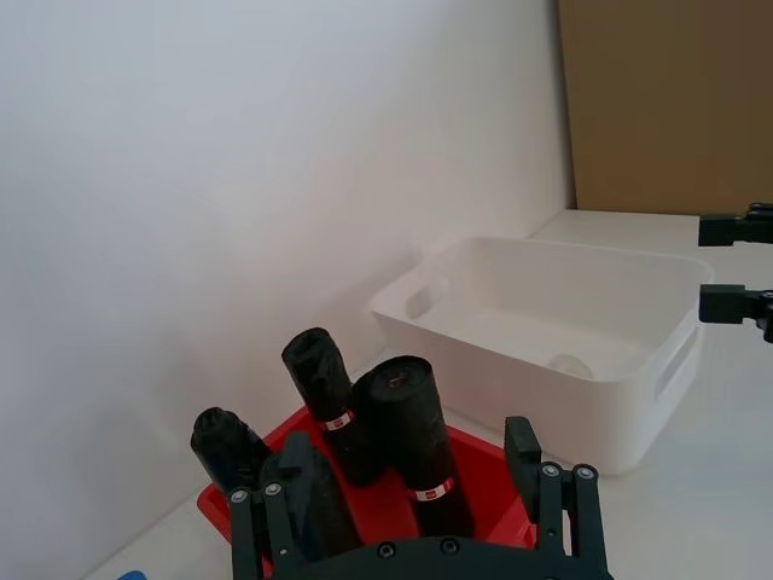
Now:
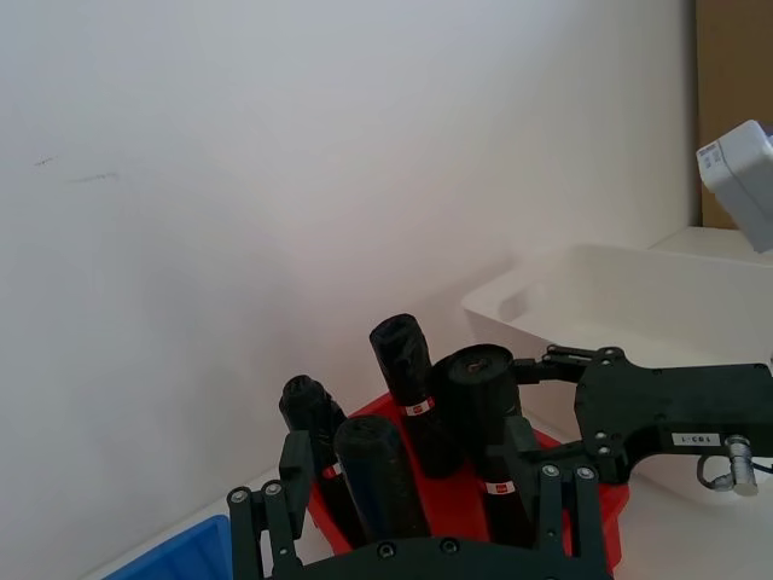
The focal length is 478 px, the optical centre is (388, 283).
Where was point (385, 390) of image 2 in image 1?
[301, 406]
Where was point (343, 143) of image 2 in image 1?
[232, 149]
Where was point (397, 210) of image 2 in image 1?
[296, 216]
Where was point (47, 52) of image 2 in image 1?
out of view
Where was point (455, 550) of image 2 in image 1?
on the gripper
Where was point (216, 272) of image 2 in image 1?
[99, 301]
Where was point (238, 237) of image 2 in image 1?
[121, 259]
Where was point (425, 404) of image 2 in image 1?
[346, 417]
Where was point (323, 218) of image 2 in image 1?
[217, 230]
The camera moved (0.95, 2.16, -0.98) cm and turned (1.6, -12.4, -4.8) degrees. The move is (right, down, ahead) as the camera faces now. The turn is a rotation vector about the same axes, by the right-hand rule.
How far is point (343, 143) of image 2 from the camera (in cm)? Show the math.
Same point in image 1: (232, 149)
Lens distortion: small
With the camera's turn undone = (232, 149) rotated by (-1.6, 12.4, 4.8) degrees = (352, 161)
Disparity in y = 161 − 143 = 18 px
Pixels from centre = 161 − 283 = -122 px
Depth = (focal length × move down − pixels from centre × move ahead) / disparity = (478 × 2.16 − (-122) × (-0.98)) / 18 = (1032.48 − 119.56) / 18 = 912.92 / 18 = 50.7 cm
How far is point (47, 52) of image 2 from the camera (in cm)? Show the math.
Same point in image 1: out of view, so can't triangulate
Depth ≈ 38.2 cm
